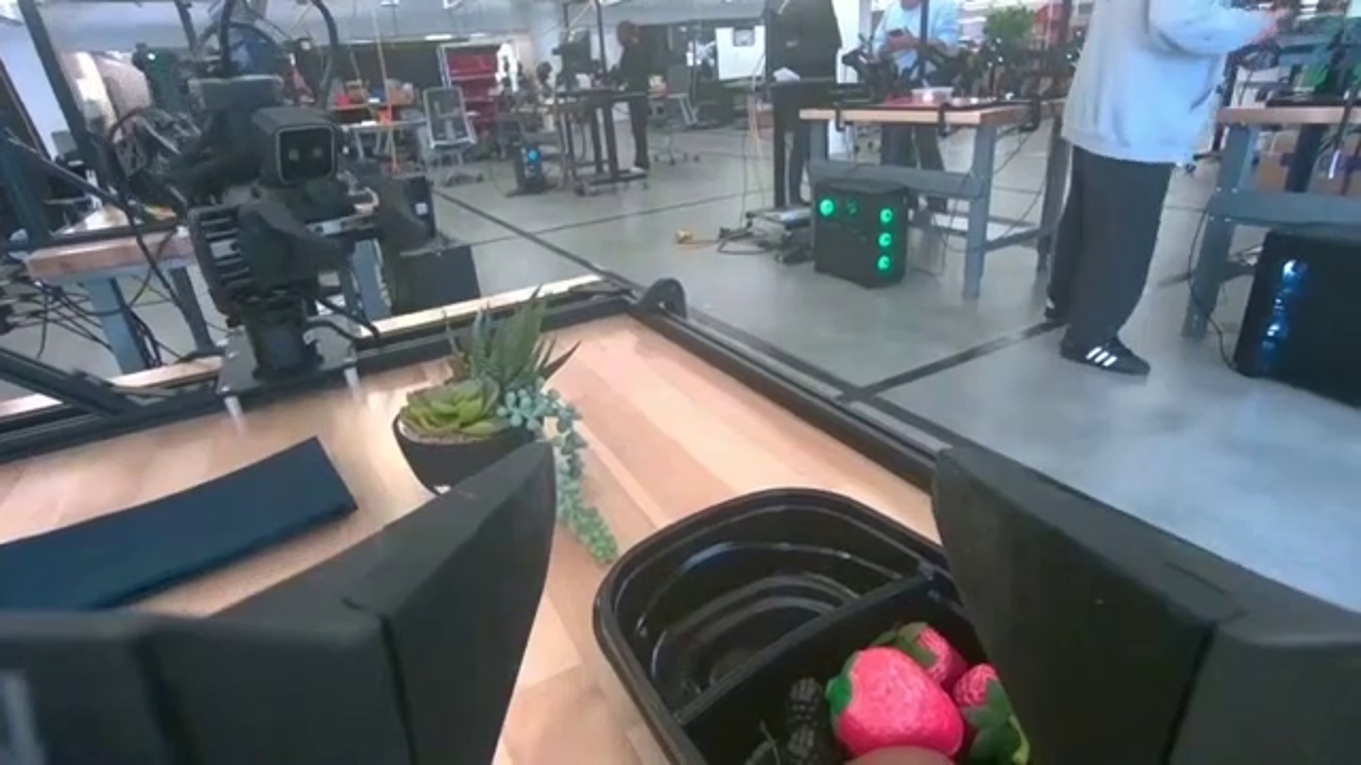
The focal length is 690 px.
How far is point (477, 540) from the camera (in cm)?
7.8
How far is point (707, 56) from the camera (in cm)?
438.9
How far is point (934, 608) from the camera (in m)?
0.31
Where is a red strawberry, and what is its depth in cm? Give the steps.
Position in the image: (896, 710)
Edges: (830, 701), (951, 701)
Size in pixels = 951 - 830 = 121 px
Actual size: about 4.4 cm
Depth = focal length * actual size / size in pixels = 690 * 4.4 / 121 = 25.1 cm
